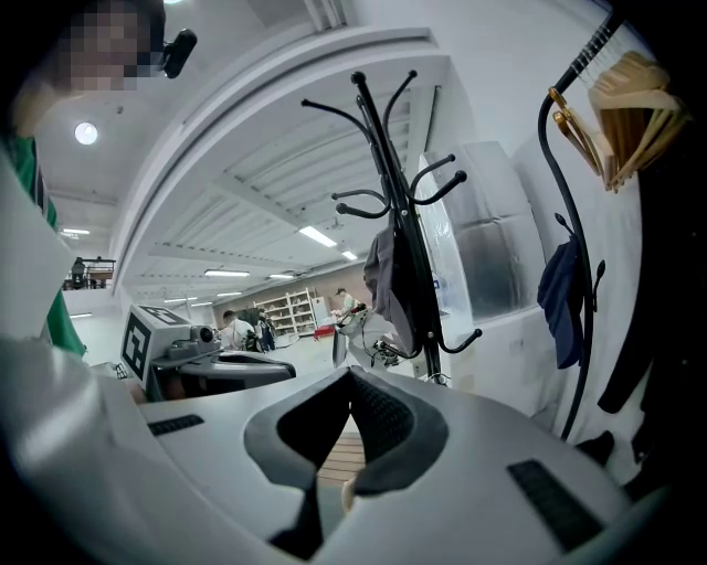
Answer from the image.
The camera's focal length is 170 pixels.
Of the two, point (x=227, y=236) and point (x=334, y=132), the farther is point (x=227, y=236).
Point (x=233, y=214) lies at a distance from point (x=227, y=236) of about 2 feet.
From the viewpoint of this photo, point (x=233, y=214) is 6 feet away.
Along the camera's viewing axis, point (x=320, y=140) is 4 feet out.
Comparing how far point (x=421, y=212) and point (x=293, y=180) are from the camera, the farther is point (x=293, y=180).
